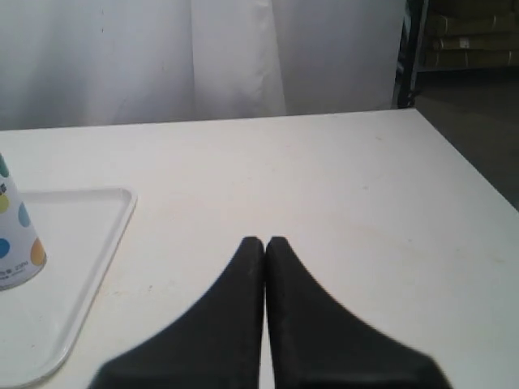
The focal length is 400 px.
Compared with the jaws, is the tray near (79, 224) on the left or the right?
Answer: left
Check whether the can lies right of the TCP. Yes or no?
Answer: no
What's the approach-axis offset to the tray from the fingertips (inches)? Digits only.
Answer: 12.0
